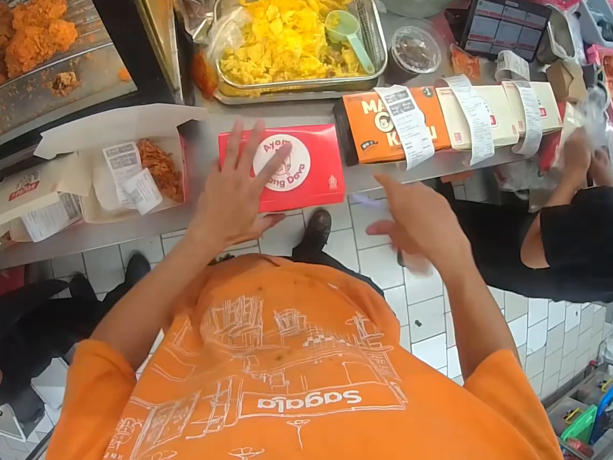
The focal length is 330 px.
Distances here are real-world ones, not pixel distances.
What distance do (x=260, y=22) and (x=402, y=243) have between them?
428 mm

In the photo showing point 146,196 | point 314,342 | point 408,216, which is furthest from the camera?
point 146,196

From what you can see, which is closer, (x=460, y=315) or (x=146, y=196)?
(x=460, y=315)

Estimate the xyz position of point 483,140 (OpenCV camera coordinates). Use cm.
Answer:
(31.9, -15.7, 52.4)

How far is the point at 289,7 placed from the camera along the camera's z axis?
0.487 meters

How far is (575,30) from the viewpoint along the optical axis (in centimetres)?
56.1

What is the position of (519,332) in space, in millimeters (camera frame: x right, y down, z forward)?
(1248, 615, 1602)

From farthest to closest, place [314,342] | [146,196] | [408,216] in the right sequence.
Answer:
[146,196] > [408,216] > [314,342]

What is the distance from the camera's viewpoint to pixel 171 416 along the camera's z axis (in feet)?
0.778

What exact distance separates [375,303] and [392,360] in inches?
5.84

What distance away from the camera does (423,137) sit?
1.661ft

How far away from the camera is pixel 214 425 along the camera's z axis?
8.67 inches

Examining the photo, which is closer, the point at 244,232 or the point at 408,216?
the point at 408,216

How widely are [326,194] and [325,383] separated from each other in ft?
0.918

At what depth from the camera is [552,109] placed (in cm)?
55.2

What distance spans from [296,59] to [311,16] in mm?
87

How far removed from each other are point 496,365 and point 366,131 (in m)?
0.378

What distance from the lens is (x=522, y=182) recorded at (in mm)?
1012

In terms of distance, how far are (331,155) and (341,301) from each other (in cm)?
20.9

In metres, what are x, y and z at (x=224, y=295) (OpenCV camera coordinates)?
(-0.112, 0.091, 0.443)

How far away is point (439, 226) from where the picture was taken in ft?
1.114

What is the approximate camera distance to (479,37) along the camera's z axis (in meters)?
0.544

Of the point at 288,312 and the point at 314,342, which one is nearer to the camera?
the point at 314,342
